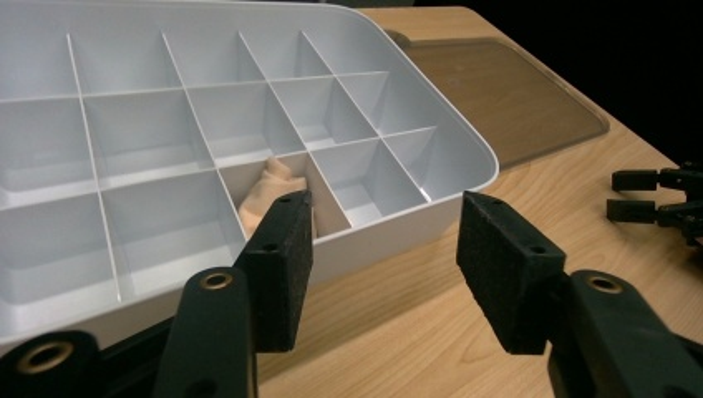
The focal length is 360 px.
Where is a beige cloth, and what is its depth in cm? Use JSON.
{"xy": [277, 183], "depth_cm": 22.0}
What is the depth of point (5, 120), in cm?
21.3
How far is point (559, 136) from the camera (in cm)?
45.9
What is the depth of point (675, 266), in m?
0.36
